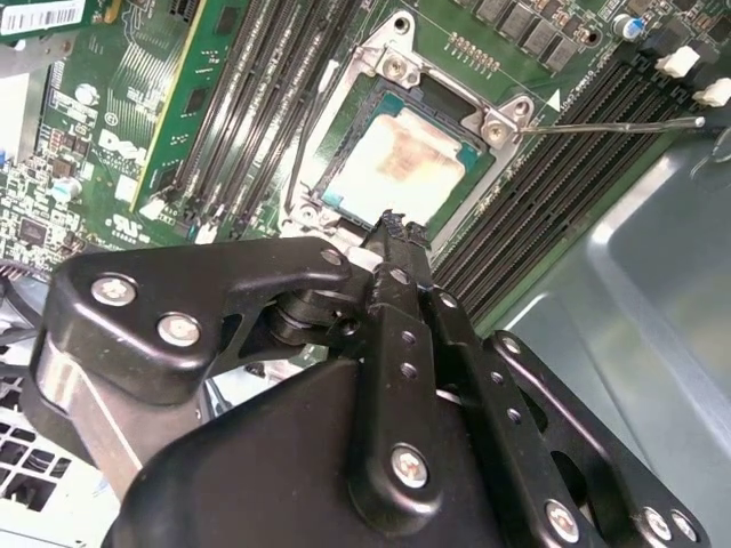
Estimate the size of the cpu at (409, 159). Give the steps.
Physical span: about 4.8 cm
Opposite edges: (366, 221), (433, 126)
Apparent span = sqrt((433 - 366)^2 + (221 - 126)^2) = 116 px
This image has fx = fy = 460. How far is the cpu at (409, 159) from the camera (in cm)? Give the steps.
Distance from the camera = focal length * physical span / apparent span = 460 * 4.8 / 116 = 19.0 cm
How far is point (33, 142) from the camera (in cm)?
18.3
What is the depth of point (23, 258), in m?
0.22
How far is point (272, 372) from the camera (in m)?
0.28
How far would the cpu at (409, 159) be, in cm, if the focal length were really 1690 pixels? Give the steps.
Distance from the camera = focal length * physical span / apparent span = 1690 * 4.8 / 116 = 69.9 cm
